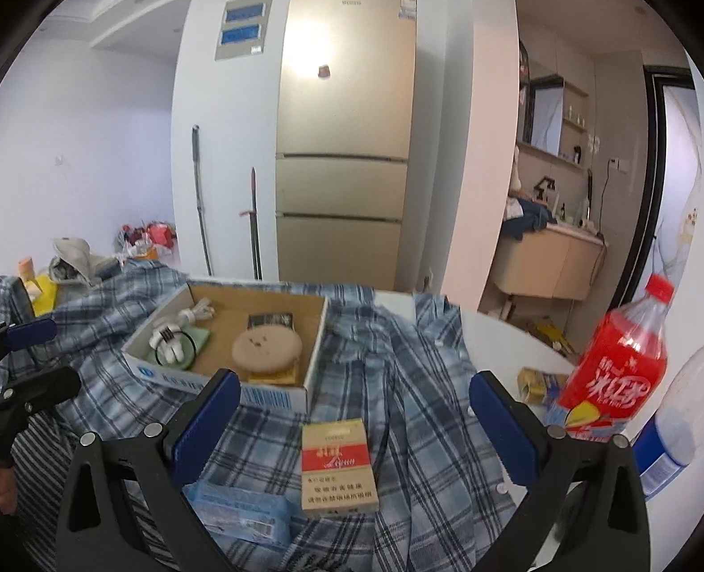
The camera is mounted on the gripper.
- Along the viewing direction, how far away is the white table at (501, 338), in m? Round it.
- Somewhere near 0.40 meters.
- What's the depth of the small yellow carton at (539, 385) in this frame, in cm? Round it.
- About 27 centimeters.
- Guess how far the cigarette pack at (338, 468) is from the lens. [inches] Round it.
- Maybe 7 inches.
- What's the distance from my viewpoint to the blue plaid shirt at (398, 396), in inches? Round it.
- Looks like 11 inches.
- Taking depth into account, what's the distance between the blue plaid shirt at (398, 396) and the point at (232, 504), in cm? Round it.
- About 20 centimeters apart.
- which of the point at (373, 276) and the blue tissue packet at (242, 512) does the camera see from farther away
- It's the point at (373, 276).
